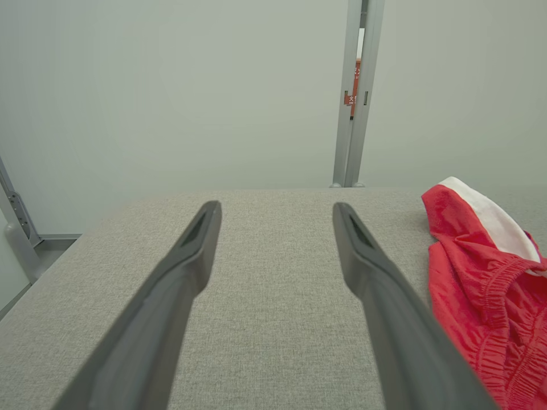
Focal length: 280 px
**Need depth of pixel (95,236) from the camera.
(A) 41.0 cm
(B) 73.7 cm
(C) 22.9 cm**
A

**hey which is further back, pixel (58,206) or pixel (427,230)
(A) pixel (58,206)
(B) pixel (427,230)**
A

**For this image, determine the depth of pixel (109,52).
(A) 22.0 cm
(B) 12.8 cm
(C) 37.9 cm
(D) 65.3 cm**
D

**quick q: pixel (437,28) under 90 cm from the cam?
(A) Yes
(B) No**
A

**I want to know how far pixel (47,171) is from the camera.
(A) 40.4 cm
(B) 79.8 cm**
B

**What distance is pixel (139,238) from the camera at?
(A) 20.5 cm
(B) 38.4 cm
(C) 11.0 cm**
B

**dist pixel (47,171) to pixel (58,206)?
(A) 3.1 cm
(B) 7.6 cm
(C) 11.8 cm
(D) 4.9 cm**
C

